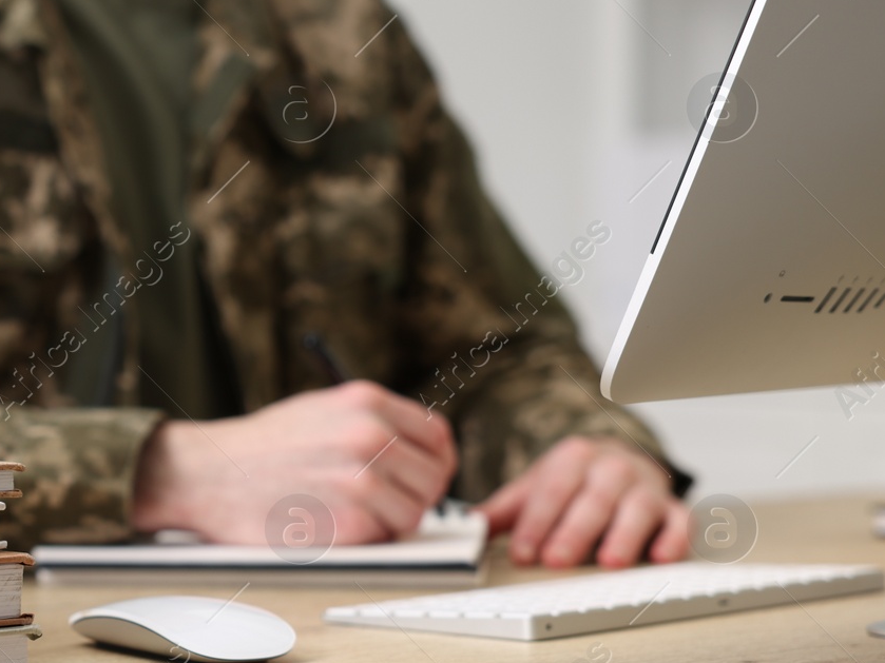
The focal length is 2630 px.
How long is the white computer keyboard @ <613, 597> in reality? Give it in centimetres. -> That's around 25 cm.
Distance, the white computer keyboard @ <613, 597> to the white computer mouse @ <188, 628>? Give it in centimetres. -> Around 24 cm.
